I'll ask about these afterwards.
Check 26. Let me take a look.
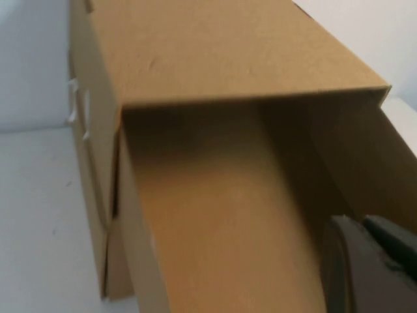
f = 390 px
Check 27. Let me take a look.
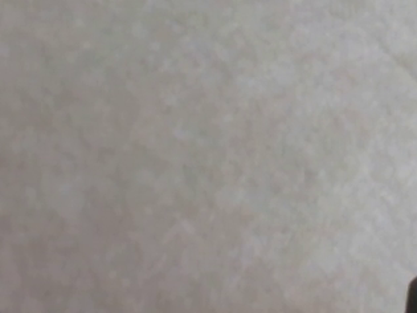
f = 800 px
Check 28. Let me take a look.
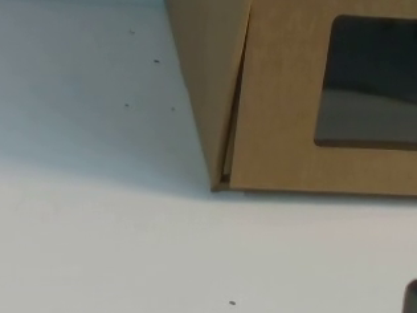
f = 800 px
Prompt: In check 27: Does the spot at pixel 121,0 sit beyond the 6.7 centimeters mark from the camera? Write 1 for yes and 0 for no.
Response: 1

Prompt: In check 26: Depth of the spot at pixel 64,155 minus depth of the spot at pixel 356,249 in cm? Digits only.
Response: 53.4

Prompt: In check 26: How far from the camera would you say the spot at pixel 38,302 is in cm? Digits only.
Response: 45.9

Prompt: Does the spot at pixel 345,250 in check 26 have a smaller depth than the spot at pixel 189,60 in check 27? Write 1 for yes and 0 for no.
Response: 1

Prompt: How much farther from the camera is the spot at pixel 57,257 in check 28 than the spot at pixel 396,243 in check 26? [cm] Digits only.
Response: 29.3

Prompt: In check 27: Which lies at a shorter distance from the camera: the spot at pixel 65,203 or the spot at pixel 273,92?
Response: spot at pixel 65,203

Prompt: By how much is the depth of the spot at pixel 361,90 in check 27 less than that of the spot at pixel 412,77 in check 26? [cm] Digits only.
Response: 76.0

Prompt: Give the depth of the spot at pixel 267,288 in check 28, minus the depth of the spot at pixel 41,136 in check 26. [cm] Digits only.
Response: -25.8

